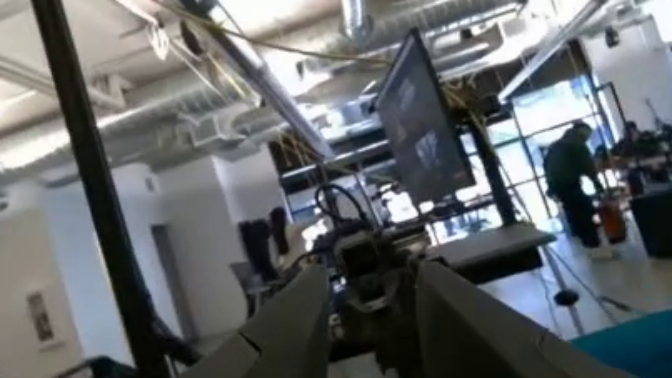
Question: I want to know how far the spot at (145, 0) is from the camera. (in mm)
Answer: It's roughly 3287 mm from the lens.

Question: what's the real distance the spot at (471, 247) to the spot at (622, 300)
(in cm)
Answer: It's about 267.0 cm.

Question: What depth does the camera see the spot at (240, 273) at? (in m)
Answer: It's 4.761 m away.

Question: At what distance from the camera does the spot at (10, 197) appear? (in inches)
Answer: It's roughly 178.4 in from the lens.

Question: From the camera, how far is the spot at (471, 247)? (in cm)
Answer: Roughly 130.5 cm.

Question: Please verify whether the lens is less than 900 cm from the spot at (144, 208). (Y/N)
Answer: Y.

